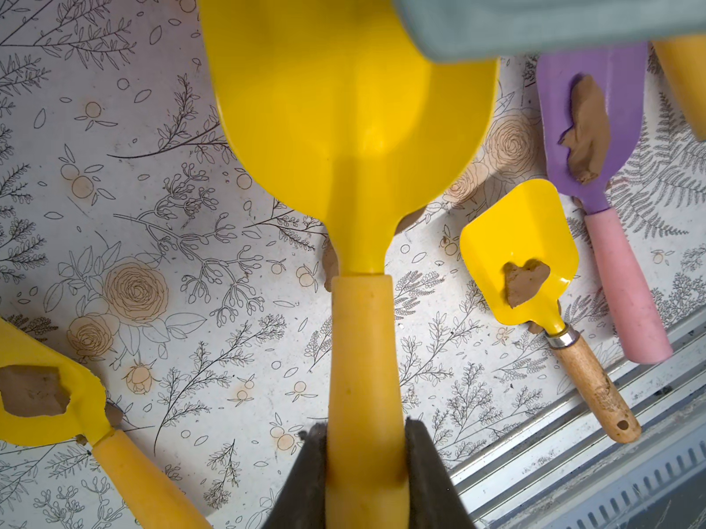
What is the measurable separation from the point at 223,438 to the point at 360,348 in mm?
196

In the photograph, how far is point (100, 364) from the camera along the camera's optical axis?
20.4cm

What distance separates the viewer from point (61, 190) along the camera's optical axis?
0.605 feet

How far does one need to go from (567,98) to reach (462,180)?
76 millimetres

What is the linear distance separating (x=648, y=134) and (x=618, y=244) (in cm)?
8.0

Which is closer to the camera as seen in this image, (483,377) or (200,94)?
(200,94)

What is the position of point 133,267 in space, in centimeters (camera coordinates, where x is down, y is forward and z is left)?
(0.2, 19.4, 13.9)

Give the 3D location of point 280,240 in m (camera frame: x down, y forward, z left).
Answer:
(-0.014, 0.197, 0.047)

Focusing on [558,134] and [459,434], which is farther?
[459,434]

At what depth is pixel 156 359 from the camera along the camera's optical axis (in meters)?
0.20

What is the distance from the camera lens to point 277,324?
206mm

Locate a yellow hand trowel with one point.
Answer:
[348, 114]

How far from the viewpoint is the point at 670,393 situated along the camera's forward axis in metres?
0.24

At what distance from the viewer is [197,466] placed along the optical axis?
0.721 ft

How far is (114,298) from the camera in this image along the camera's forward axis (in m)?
0.20

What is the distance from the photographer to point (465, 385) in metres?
0.22

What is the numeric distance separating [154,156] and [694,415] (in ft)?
1.46
